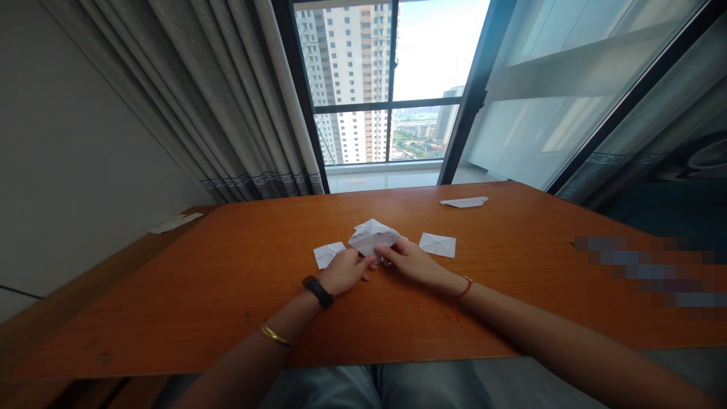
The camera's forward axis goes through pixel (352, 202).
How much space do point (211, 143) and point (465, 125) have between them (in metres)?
1.409

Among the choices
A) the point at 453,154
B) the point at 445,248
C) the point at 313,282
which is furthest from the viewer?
the point at 453,154

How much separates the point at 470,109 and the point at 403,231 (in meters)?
1.081

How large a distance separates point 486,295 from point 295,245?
1.320 feet

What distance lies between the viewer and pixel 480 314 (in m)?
0.240

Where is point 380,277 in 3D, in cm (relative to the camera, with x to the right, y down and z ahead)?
(5.5, 19.6, 34.5)

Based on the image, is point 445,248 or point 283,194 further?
point 283,194

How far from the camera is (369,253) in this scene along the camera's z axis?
13.33 inches

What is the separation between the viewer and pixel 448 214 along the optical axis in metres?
0.520

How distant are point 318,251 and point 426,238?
26.2cm

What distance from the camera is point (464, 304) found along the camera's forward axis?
0.247 m

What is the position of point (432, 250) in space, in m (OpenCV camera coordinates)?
(0.178, 0.140, 0.389)

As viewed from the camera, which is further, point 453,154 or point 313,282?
point 453,154

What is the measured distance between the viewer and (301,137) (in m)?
0.848

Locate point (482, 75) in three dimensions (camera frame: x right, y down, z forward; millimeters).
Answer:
(637, -816, 851)

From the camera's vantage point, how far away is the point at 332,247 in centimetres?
42.8

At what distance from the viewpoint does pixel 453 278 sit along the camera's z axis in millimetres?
259

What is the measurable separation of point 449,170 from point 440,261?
1162mm

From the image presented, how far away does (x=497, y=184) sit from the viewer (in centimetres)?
68.6

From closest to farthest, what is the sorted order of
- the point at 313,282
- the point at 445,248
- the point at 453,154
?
the point at 313,282 < the point at 445,248 < the point at 453,154

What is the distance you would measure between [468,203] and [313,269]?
0.522 m

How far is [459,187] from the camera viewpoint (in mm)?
691
